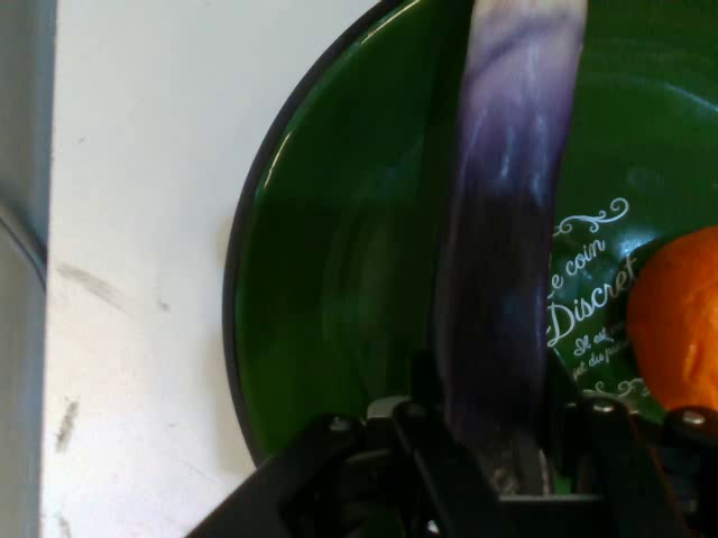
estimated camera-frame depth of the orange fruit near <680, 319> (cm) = 18
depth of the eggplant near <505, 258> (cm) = 17
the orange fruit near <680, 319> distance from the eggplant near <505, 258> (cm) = 5
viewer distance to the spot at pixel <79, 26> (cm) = 24
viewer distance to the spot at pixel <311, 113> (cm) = 21
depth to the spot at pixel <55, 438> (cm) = 25
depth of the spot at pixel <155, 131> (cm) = 24
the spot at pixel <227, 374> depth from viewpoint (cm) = 24
